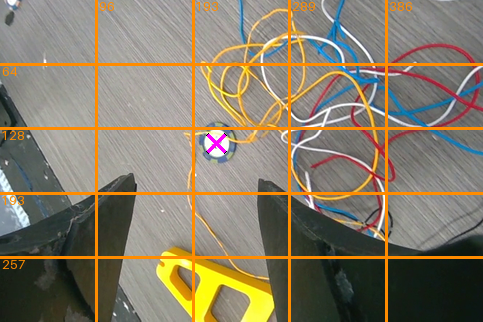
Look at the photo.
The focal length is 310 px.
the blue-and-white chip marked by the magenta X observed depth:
0.307 metres.
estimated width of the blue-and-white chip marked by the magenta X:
0.037 metres.
